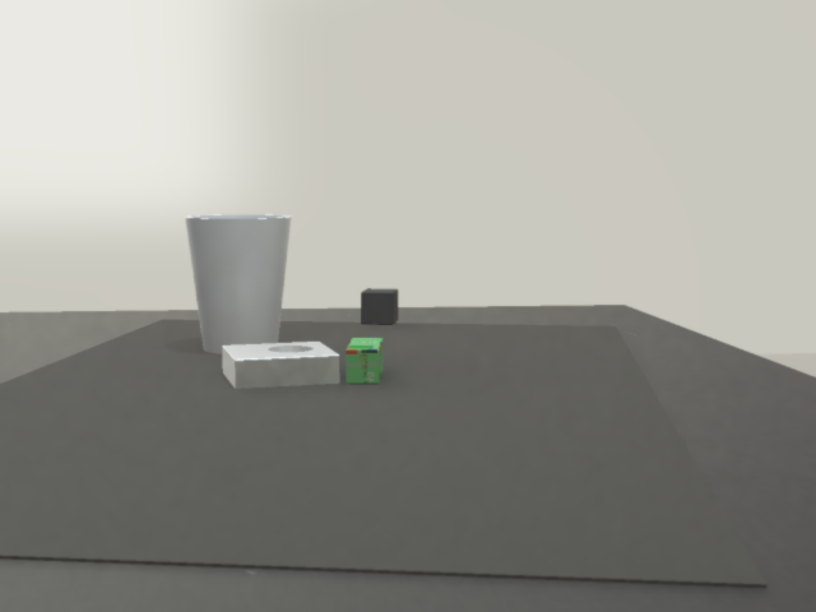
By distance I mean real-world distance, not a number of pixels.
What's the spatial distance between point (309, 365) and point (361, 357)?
~3.3 cm

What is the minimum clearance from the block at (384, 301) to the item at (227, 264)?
~12.9 cm

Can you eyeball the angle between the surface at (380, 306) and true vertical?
~0°

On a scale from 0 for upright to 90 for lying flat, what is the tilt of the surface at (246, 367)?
~0°

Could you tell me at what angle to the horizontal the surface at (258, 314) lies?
~83°

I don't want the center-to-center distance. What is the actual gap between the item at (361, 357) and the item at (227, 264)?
~9.7 cm

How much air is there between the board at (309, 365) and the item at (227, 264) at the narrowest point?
~7.0 cm

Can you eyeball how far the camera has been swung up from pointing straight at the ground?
~83°

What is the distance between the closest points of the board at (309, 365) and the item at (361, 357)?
~0.4 cm

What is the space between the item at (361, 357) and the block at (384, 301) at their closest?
~22.6 cm

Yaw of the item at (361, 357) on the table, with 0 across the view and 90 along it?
~89°

